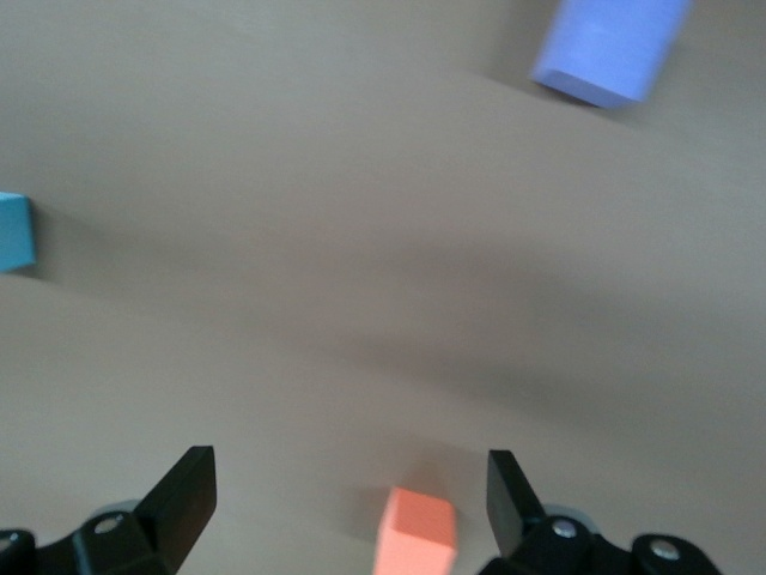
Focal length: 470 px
If you number the objects in this photo along a horizontal line so that the purple block at (613, 47) gets a larger number than the blue block at (13, 231), do you start counting from the left or right?
A. left B. right
A.
When the wrist drifts right in the image from above the purple block at (613, 47), is it going away from or toward the blue block at (13, 231)?
A. away from B. toward
A.
Would the purple block at (613, 47) need a longer hook than the orange block at (415, 532) to pull it in to the camera?
A. no B. yes
A.
If a depth image from this camera shows near things brighter, would the orange block at (415, 532) appear darker than the purple block at (613, 47)?
A. no B. yes
B.
